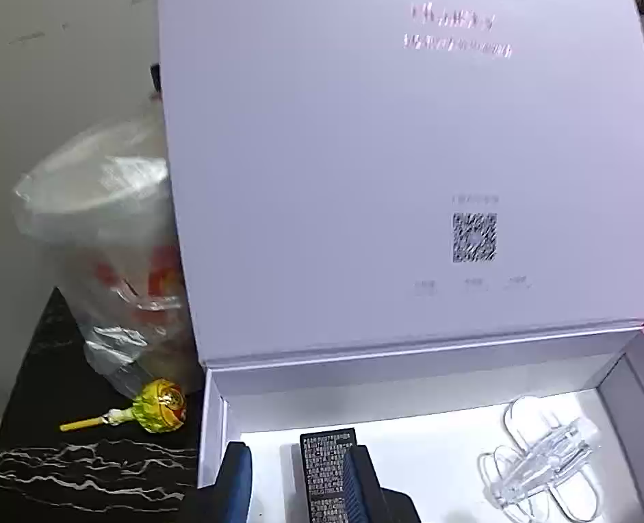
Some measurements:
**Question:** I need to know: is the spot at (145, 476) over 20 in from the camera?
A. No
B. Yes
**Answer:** A

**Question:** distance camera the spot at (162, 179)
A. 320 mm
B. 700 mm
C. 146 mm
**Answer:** C

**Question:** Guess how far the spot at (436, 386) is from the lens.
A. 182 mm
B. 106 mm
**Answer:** A

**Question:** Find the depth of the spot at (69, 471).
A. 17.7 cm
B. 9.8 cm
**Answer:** A

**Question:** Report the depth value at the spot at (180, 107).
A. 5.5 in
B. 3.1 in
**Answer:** A

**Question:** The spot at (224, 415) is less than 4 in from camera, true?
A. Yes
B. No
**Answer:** B

